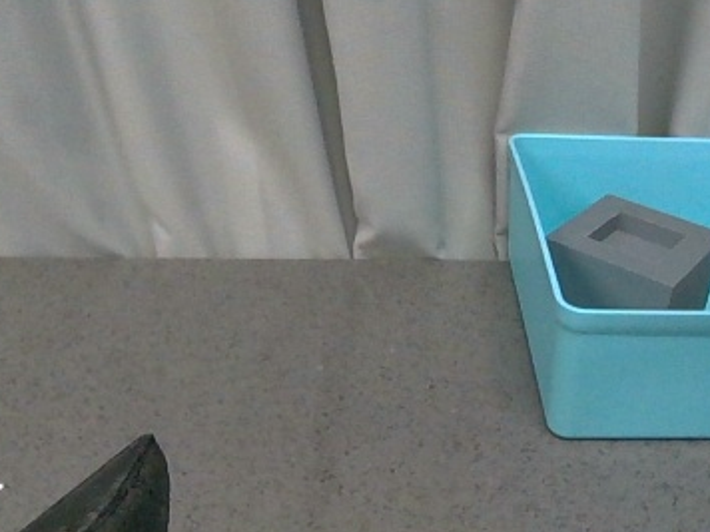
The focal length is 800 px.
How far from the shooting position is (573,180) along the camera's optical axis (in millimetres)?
622

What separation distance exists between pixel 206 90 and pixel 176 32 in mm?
45

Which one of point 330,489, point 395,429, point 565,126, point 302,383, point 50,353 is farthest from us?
point 565,126

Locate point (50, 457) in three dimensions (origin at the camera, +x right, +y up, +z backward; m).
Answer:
(-0.177, -0.112, -0.472)

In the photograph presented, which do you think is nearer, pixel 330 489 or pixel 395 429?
pixel 330 489

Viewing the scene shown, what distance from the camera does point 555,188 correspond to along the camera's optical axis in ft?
2.053

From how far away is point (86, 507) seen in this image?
0.083 metres

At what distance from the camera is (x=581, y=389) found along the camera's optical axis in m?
0.442

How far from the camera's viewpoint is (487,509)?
42.5 centimetres

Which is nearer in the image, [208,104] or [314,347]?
[314,347]

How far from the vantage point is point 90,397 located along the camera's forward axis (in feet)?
1.700

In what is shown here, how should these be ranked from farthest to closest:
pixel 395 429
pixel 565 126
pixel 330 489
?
pixel 565 126
pixel 395 429
pixel 330 489

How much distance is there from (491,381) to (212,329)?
203 mm

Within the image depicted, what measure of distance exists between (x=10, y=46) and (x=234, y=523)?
37.2cm

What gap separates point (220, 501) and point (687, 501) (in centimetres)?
26.0

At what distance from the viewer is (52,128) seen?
615 mm

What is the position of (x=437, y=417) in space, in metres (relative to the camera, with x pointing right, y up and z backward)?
(0.052, -0.095, -0.491)

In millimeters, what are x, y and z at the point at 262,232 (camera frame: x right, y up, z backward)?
(-75, 27, -661)

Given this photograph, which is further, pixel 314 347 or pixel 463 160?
pixel 463 160

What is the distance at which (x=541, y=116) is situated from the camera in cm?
60.0

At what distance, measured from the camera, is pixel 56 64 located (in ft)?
1.962

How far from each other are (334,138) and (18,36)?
229 mm

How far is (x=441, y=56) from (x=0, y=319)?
37.4cm
